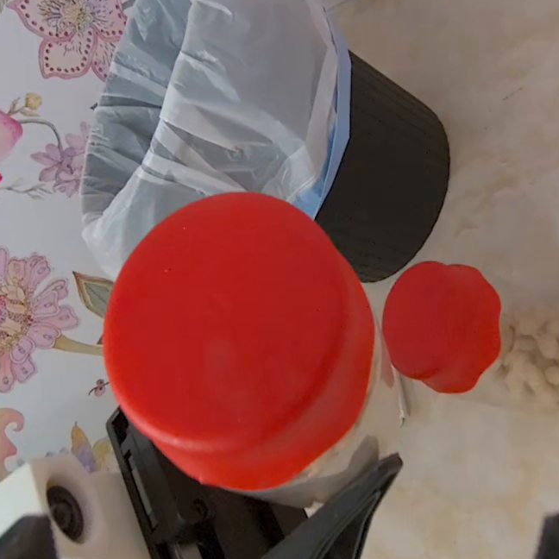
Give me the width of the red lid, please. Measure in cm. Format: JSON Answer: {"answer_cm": 5.9}
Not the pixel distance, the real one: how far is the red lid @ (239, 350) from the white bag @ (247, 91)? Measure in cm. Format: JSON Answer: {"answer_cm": 26.3}
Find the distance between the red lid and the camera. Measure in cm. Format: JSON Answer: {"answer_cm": 13.1}
